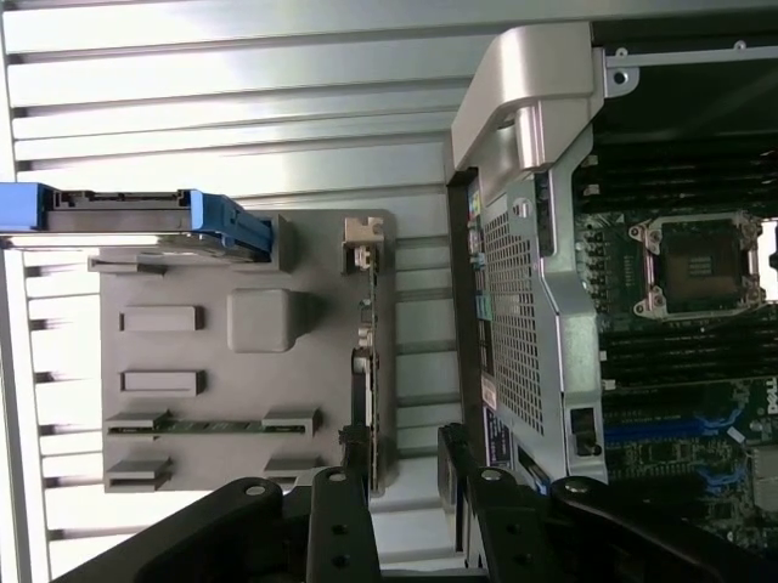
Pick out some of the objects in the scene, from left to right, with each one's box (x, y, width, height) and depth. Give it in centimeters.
- gray parts tray: [101, 210, 295, 281], 35.2 cm
- green motherboard: [574, 136, 204, 420], 34.4 cm

